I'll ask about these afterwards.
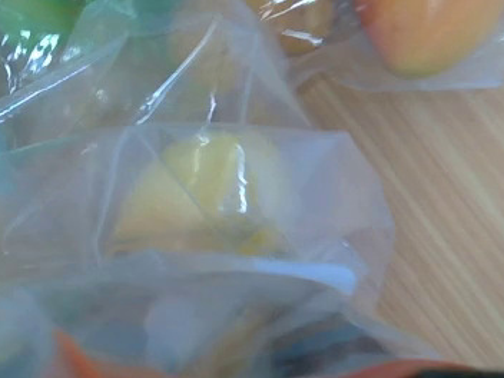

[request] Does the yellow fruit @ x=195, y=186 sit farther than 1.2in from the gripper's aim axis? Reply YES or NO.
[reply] NO
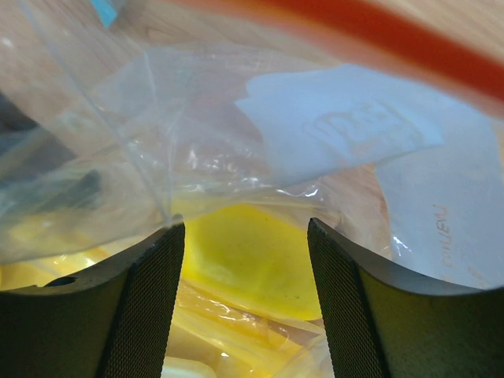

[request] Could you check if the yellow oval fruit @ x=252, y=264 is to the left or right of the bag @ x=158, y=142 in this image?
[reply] right
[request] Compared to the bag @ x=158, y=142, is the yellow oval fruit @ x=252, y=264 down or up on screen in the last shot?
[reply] down
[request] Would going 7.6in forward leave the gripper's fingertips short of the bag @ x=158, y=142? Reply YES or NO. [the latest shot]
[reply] NO
